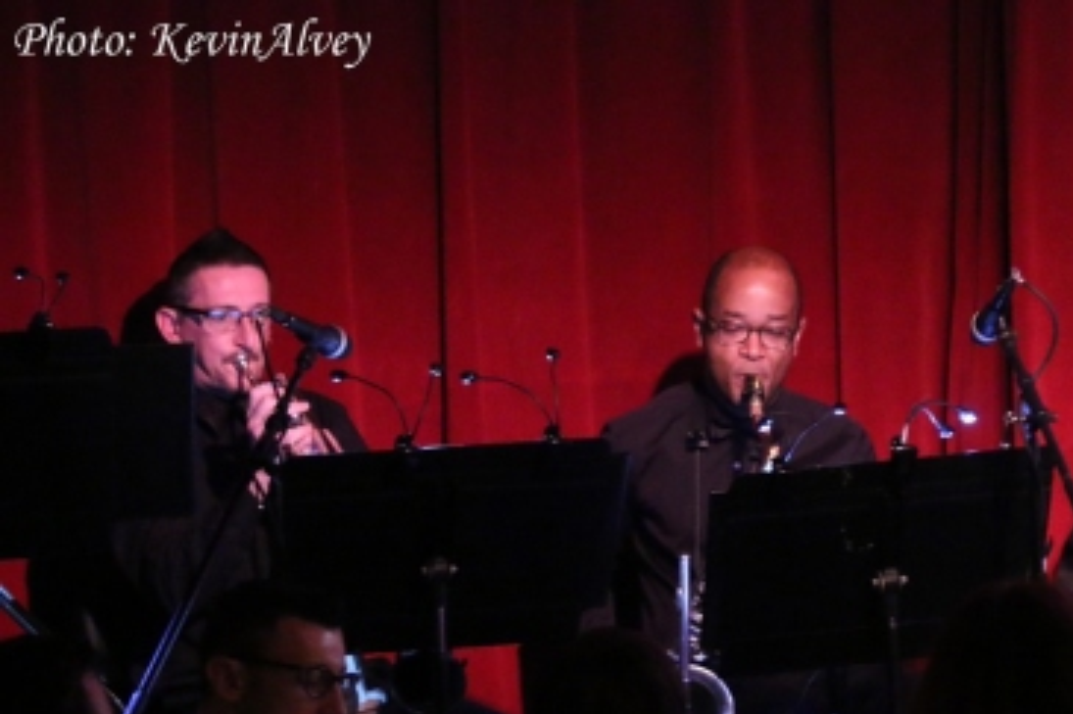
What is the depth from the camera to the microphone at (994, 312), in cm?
1043.0
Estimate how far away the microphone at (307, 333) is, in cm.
994.5
